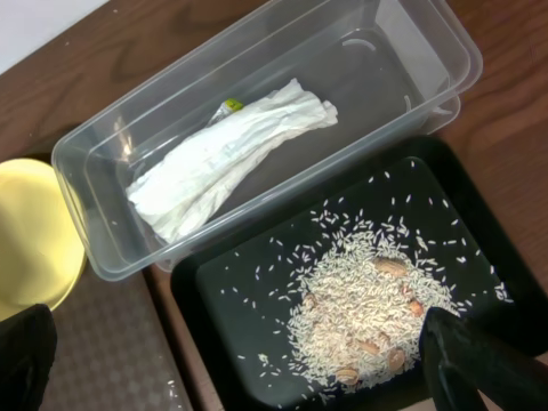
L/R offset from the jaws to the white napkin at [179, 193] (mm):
left by 52
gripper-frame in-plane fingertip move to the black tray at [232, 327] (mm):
left by 2, then down by 191
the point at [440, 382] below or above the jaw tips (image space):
below
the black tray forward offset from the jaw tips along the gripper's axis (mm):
210
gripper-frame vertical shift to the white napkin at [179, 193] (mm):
down by 65
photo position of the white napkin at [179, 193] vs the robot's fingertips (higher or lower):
higher
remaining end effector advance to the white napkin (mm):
250
